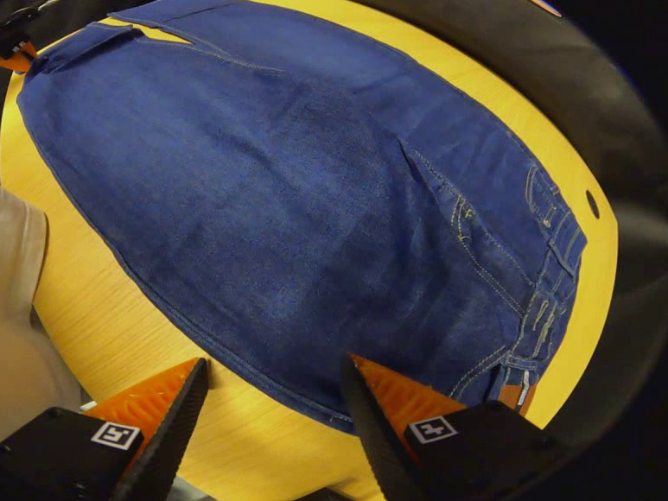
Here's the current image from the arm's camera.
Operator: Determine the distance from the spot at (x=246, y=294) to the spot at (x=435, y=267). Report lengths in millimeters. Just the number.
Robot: 123
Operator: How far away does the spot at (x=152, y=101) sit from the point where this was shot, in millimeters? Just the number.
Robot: 171
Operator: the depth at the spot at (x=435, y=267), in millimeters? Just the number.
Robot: 179
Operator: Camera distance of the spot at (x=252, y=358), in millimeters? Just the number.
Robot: 145
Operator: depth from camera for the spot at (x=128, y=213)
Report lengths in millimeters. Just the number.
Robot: 153
